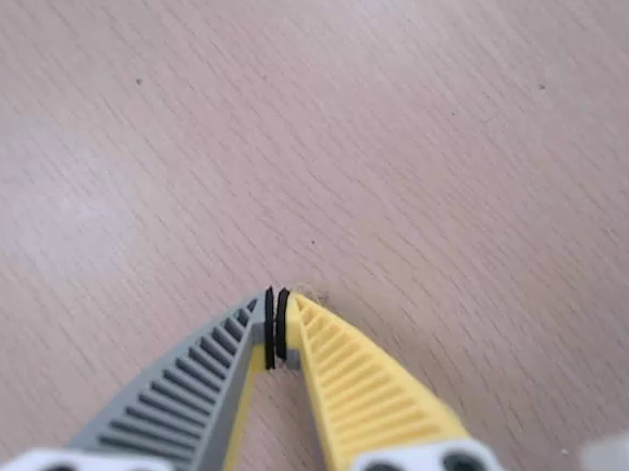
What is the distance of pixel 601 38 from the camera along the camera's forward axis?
143 millimetres

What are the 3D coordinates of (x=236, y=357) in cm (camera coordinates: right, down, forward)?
(-1.6, 2.5, 10.2)

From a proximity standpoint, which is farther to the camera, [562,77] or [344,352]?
[562,77]

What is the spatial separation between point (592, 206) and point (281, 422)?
0.105 metres

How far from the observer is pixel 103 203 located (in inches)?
5.47

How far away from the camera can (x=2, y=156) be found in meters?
0.139

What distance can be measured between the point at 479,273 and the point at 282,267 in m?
0.055

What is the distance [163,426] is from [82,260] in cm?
7.2

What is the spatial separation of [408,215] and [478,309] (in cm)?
3.2

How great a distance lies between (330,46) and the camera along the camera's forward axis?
0.142 metres

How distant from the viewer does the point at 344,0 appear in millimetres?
143

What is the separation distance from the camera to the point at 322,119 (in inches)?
5.56

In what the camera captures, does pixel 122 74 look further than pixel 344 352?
Yes

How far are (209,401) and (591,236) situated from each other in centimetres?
11.2

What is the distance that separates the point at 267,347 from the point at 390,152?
64mm

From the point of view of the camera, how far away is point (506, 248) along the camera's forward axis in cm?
14.0

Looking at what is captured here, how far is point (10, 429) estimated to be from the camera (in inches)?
5.33

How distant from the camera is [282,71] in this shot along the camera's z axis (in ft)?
0.464

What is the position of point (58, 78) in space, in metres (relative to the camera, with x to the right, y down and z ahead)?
(-0.074, -0.045, 0.140)

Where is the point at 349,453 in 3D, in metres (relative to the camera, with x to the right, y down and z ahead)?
(0.006, 0.036, 0.082)
